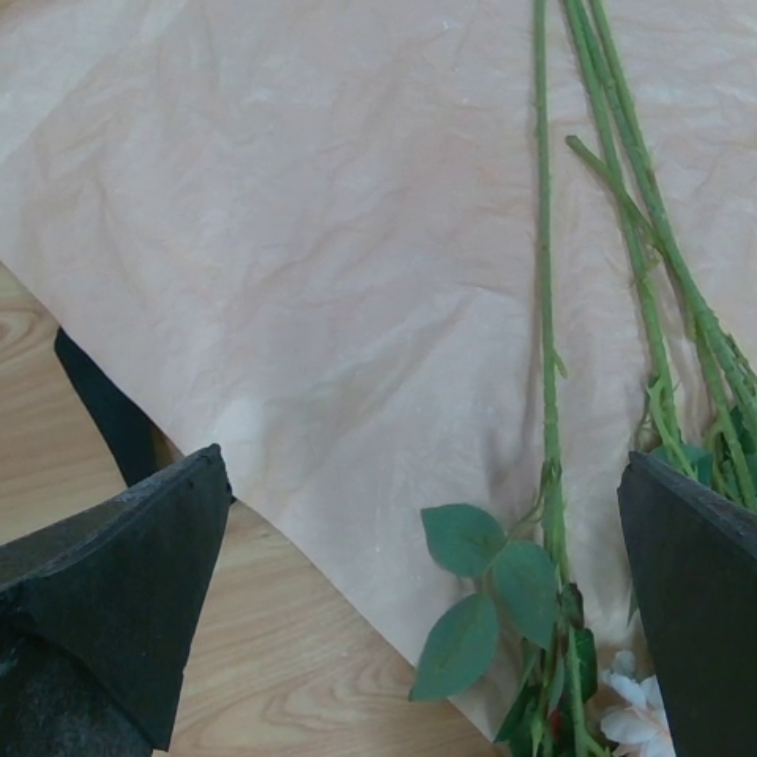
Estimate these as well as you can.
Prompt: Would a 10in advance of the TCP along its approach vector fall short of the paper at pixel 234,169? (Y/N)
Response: N

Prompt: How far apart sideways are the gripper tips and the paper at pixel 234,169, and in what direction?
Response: 94mm to the left

